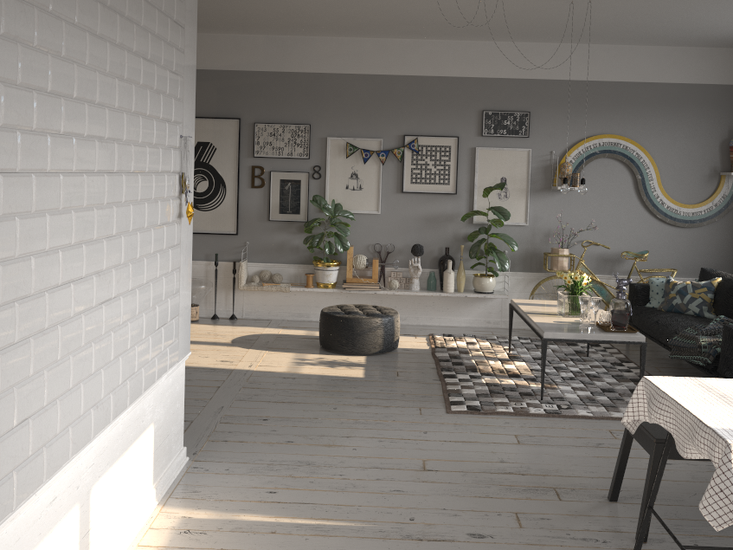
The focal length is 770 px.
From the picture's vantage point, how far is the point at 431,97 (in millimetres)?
7897

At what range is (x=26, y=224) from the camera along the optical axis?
2179 millimetres

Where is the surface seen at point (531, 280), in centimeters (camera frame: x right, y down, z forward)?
(174, 5, 812)

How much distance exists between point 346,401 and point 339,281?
2.89 metres

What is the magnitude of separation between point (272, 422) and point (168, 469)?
1079mm

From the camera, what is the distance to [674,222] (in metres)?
7.97

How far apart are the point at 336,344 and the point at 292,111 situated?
2.66m

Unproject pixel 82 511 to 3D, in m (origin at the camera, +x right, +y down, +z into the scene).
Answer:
(-1.02, 0.84, 2.82)

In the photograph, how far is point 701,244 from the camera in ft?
26.3

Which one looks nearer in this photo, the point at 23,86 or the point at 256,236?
the point at 23,86

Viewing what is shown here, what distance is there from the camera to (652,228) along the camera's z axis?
802 cm

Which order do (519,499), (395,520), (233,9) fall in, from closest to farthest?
(395,520) → (519,499) → (233,9)

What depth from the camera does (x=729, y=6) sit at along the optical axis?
592cm

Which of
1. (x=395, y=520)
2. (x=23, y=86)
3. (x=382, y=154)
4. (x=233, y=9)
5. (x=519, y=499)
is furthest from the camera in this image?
(x=382, y=154)

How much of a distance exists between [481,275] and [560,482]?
4.04 metres

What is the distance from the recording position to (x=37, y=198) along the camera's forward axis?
2.24m

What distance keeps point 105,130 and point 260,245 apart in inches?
214

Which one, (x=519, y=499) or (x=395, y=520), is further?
(x=519, y=499)

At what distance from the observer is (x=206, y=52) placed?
790 cm

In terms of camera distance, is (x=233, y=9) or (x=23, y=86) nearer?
(x=23, y=86)

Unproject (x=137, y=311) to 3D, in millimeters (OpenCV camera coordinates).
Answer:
(-961, 150, 3234)

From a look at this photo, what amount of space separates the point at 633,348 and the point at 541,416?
258 cm

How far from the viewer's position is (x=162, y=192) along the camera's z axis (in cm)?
348
